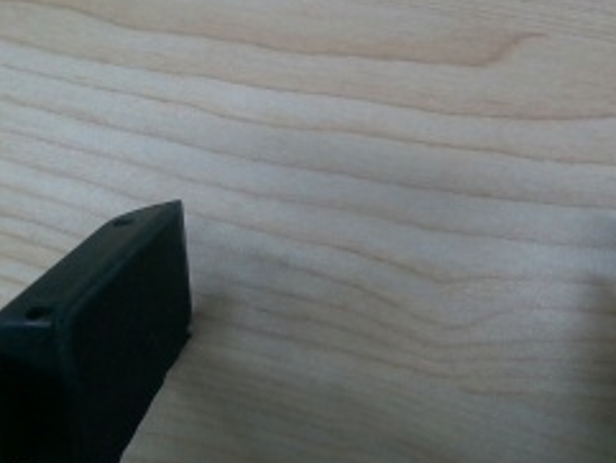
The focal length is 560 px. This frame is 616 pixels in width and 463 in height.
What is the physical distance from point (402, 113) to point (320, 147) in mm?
20

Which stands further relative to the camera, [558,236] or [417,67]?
[417,67]

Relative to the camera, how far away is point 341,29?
13.2 cm

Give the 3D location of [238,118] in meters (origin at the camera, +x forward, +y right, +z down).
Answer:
(0.123, -0.015, -0.025)

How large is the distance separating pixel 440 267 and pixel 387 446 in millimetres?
33

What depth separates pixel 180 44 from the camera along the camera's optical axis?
0.438ft

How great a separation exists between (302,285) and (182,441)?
33 millimetres

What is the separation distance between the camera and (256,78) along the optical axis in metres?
0.13

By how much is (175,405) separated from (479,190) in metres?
0.07

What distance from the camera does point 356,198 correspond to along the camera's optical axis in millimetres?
111

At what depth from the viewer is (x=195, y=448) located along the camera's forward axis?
0.309 feet

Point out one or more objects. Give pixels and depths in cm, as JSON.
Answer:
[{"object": "table", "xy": [392, 95], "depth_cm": 12.2}]

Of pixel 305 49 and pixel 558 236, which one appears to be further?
pixel 305 49

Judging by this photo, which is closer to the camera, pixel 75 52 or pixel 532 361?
pixel 532 361

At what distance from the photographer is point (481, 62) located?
0.12 m

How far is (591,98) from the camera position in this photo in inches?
4.61

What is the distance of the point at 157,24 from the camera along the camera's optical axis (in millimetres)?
137

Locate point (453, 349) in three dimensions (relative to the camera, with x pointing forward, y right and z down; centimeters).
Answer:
(9.7, 2.6, 2.1)
